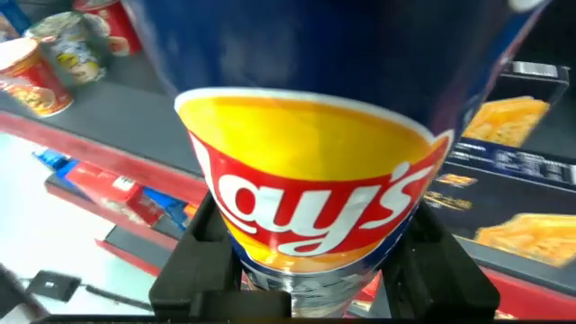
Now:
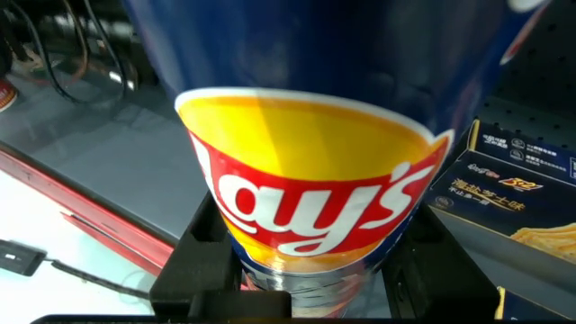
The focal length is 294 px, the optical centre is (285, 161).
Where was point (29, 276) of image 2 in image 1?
[66, 301]
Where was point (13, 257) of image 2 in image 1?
[52, 285]
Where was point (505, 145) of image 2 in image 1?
hidden
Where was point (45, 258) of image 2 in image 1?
[80, 284]
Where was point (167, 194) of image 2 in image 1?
[186, 147]
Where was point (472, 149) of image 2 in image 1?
hidden
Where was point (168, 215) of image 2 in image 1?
[188, 160]
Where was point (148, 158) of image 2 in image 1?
[171, 127]
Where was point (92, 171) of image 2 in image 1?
[129, 140]
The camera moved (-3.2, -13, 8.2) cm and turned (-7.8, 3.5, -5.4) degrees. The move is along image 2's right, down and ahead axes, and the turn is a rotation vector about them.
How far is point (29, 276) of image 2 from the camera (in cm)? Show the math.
Match in image 1: (66, 301)
Lens distortion: small
With the camera's turn undone = (66, 301) rotated by (7.8, -3.5, 5.4) degrees = (38, 239)
Shift in y = 239 - 276 = -37 px
Pixels from centre = 239 - 161 = 78 px
Depth = (focal length * move down - pixels from centre * move ahead) / shift = (294 * (-13) - 78 * 8.2) / (-37) = (-3822 - 639.6) / (-37) = -4461.6 / (-37) = 120.6 cm
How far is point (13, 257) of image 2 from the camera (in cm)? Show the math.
Match in image 1: (52, 285)
Lens distortion: small
With the camera's turn undone = (52, 285) rotated by (7.8, -3.5, 5.4) degrees = (23, 222)
Shift in y = 222 - 257 = -35 px
Pixels from centre = 222 - 161 = 61 px
Depth = (focal length * move down - pixels from centre * move ahead) / shift = (294 * (-13) - 61 * 8.2) / (-35) = (-3822 - 500.2) / (-35) = -4322.2 / (-35) = 123.5 cm
